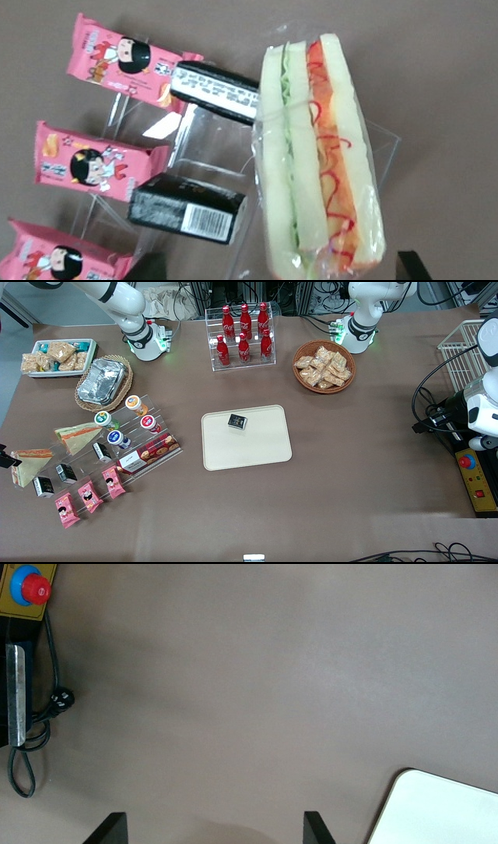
Prompt: Looking down the gripper's axis, how far ahead of the tips is the sandwich at [315, 161]? Answer in cm. A rough figure will do. Spell it out.
Response: four centimetres

Prompt: how do i move the hand so it points straight at the sandwich at [315, 161], left/right and up/down
Answer in cm. A rough figure will do. Spell it out.
Response: right one centimetre; up three centimetres

